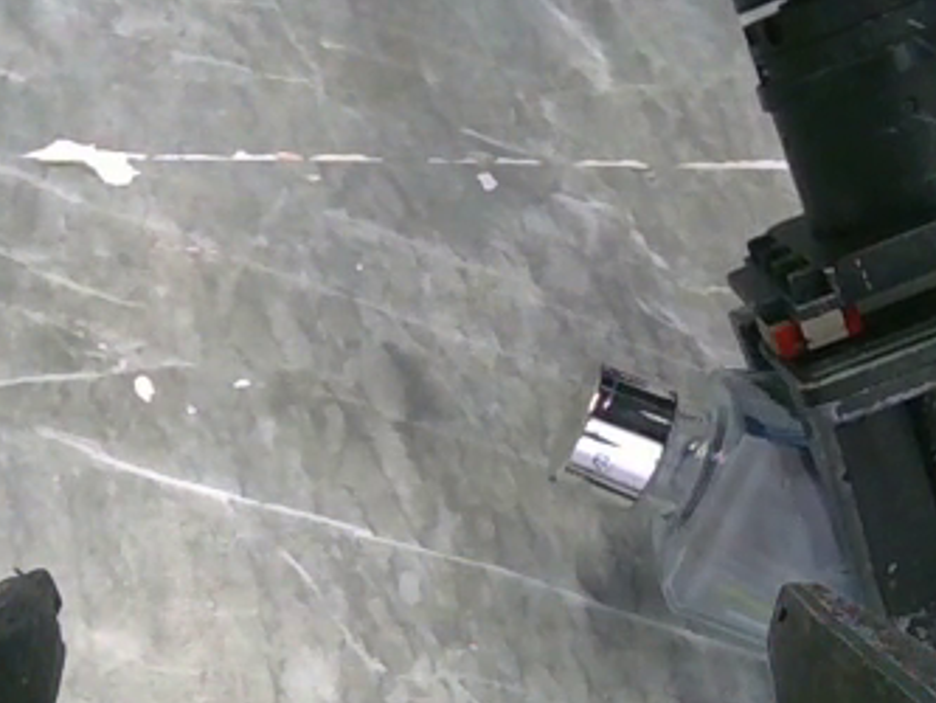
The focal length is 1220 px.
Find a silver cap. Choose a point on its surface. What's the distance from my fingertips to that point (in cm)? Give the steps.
Where the fingertips would meet: at (407, 614), depth: about 14.9 cm
Silver cap: at (628, 423), depth: about 30.0 cm
Ahead = object depth - fingertip depth = 30.0 - 14.9 = 15.1 cm
Right of the fingertips: about 4.8 cm
Down from the fingertips: about -2.8 cm
Total distance = sqrt(ahead^2 + right^2 + down^2) = sqrt(15.1^2 + 4.8^2 + (-2.8)^2) = 16.1 cm
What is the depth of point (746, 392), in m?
0.304
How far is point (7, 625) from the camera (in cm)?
13.4
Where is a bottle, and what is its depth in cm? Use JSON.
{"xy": [709, 465], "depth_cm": 29.8}
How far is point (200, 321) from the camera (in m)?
0.377
